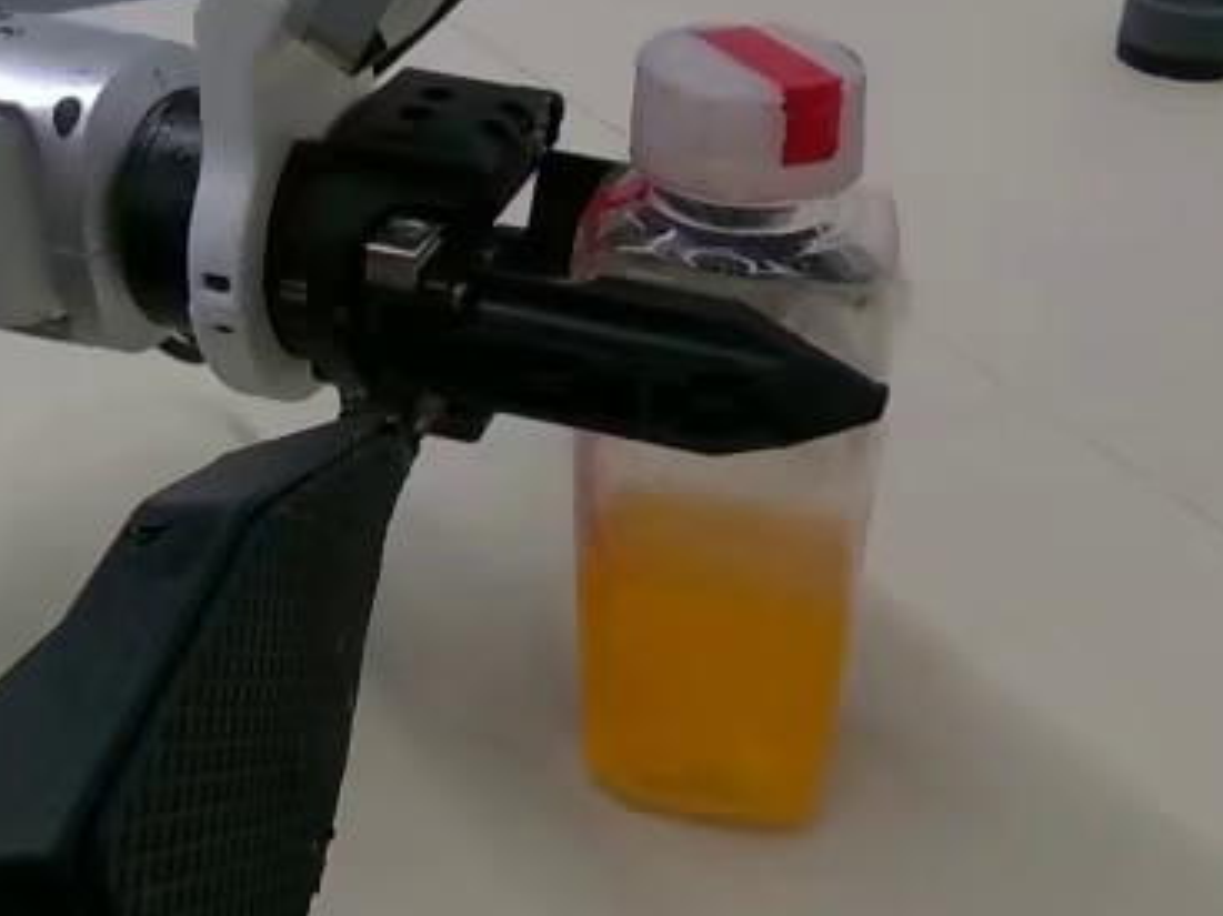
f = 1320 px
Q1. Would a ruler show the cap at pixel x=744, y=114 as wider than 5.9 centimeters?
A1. Nope.

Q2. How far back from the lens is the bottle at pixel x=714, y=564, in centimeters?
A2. 23.8 centimeters.

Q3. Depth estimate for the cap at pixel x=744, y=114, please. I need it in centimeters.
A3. 19.9 centimeters.

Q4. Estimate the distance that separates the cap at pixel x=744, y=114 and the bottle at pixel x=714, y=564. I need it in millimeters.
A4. 84 millimeters.

